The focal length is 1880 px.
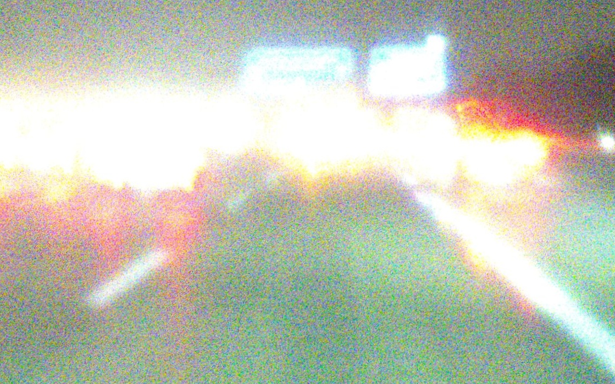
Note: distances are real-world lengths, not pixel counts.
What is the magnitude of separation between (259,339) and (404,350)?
4.18ft

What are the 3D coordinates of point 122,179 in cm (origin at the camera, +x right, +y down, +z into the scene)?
(-319, -22, 3259)

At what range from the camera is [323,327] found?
13416mm

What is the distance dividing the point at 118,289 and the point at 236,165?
16174mm

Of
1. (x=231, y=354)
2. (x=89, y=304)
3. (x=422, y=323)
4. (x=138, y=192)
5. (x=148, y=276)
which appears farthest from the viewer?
(x=138, y=192)

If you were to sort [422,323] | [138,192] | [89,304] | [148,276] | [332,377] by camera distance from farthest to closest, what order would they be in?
[138,192], [148,276], [89,304], [422,323], [332,377]

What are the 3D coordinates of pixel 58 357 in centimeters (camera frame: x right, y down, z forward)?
(-154, 102, 1173)

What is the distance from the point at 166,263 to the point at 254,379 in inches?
367

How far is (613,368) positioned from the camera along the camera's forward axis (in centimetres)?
1176

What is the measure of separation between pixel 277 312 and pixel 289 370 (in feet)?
11.1

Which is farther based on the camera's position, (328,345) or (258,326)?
(258,326)

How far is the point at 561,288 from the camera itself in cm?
1679

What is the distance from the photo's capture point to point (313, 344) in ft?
42.5

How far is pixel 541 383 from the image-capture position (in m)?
10.8

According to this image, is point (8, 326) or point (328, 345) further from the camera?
point (8, 326)

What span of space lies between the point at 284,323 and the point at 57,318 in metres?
1.77

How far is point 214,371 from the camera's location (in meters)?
11.4

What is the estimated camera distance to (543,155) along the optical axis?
40761 millimetres

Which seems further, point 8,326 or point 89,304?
point 89,304

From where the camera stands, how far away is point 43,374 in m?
11.1

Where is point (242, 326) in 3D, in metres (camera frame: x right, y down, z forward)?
(-0.47, 0.98, 13.76)

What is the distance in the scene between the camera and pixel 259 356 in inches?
474

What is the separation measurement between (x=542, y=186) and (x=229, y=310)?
2678 cm
